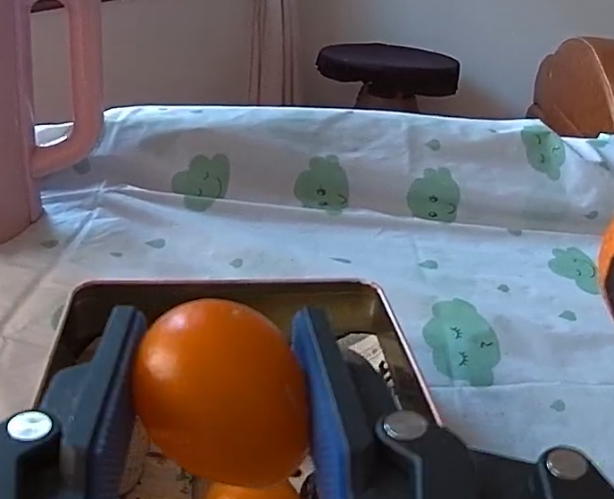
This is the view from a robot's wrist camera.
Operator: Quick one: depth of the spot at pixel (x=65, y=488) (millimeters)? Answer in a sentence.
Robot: From where the picture was taken, the spot at pixel (x=65, y=488) is about 70 millimeters away.
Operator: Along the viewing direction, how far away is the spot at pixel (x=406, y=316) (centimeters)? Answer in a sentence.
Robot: Looking through the camera, the spot at pixel (x=406, y=316) is about 31.9 centimeters away.
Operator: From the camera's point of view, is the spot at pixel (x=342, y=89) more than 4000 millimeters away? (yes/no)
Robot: No
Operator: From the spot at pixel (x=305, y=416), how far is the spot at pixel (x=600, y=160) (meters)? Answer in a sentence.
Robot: The distance from the spot at pixel (x=305, y=416) to the spot at pixel (x=600, y=160) is 0.461 meters.
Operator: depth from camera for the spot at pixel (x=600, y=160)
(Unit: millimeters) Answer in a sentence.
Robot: Measured from the camera, the spot at pixel (x=600, y=160) is 455 millimeters away.
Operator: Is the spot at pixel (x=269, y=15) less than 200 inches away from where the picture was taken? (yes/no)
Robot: Yes
